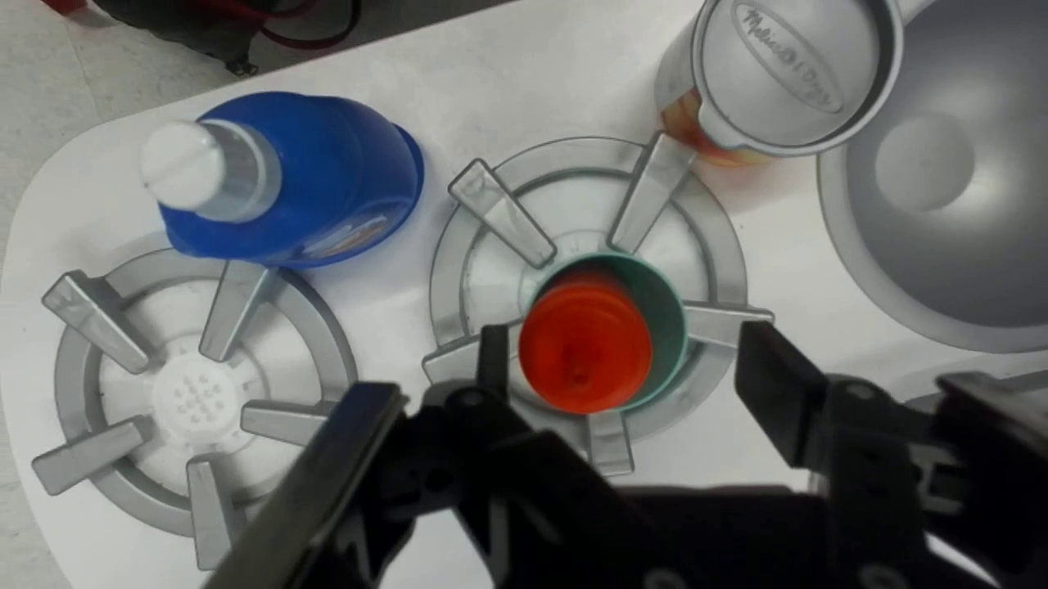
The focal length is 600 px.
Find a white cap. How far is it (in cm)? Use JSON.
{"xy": [209, 164], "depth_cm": 13.2}
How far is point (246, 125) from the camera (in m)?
0.153
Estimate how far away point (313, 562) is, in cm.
7.9
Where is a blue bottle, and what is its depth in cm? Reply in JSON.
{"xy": [282, 178], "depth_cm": 15.9}
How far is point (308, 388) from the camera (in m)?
0.263
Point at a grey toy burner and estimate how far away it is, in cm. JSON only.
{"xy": [191, 414], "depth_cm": 26.1}
